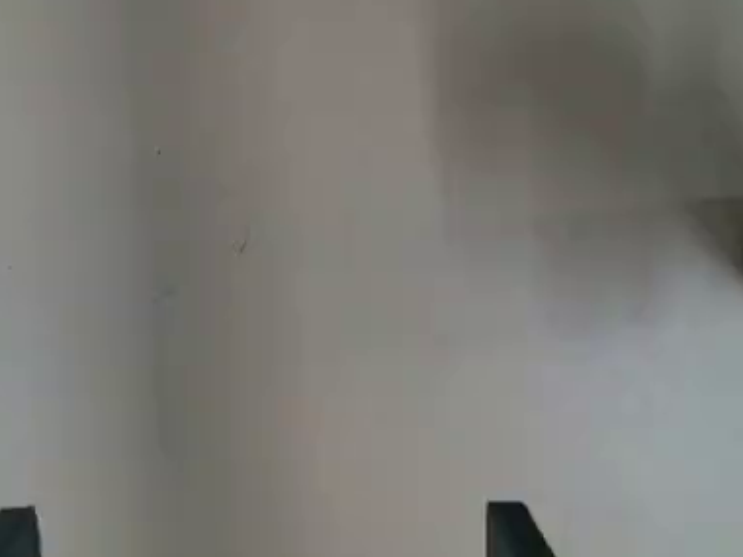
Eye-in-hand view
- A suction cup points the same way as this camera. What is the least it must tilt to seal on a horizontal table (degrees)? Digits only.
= 9
